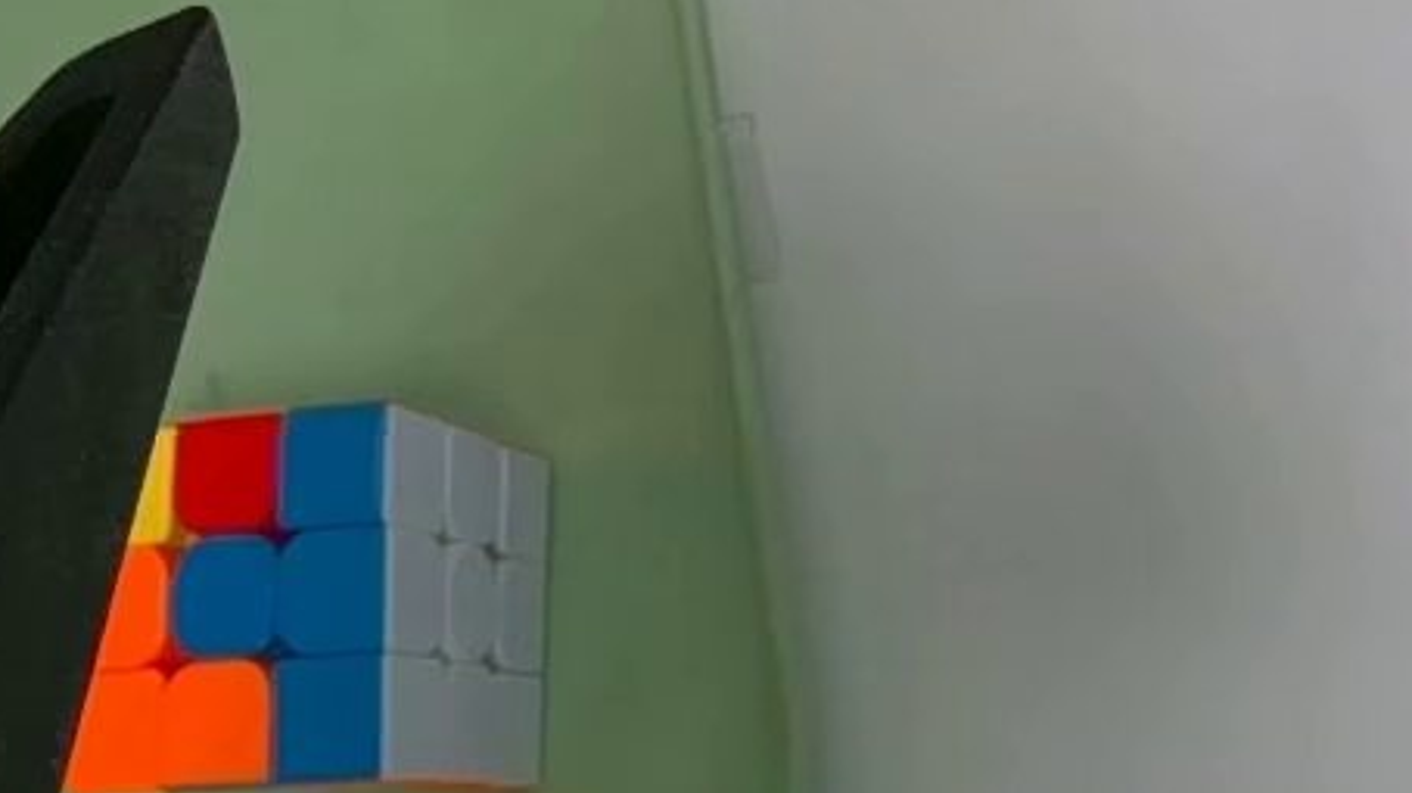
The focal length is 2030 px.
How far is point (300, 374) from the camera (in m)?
0.37
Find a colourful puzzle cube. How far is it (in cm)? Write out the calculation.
Pixel: (340, 539)
Edges: (307, 408), (307, 785)
Size in the image = 785 - 408 = 377 px
True size: about 5.5 cm
Depth = focal length * true size / size in the image = 2030 * 5.5 / 377 = 29.6 cm
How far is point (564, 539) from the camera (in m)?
0.35
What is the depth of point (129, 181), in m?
0.10
